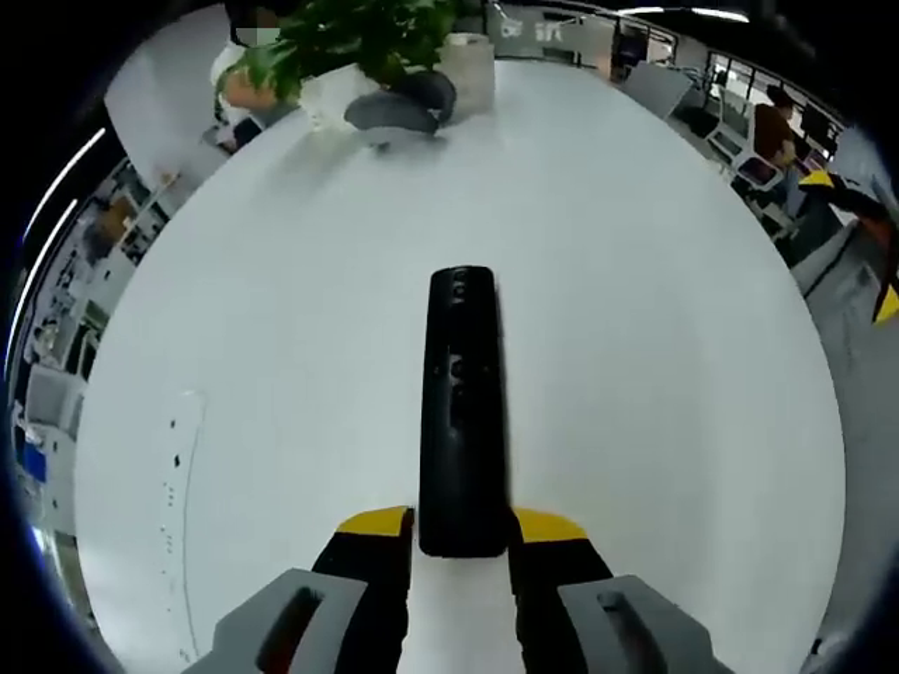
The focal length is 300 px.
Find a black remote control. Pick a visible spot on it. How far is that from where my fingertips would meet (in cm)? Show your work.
Where the fingertips would meet: pixel (458, 474), depth ≈ 12.4 cm
Black remote control: pixel (464, 494), depth ≈ 11.5 cm
Ahead = object depth - fingertip depth = 11.5 - 12.4 = -0.9 cm
Right of the fingertips ≈ 0.2 cm
Down from the fingertips ≈ 0.6 cm
Distance = √(ahead² + right² + down²) = √((-0.9)² + 0.2² + 0.6²) = 1.1 cm
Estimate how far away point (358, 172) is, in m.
0.27
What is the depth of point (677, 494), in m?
0.12
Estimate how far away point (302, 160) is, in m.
0.32
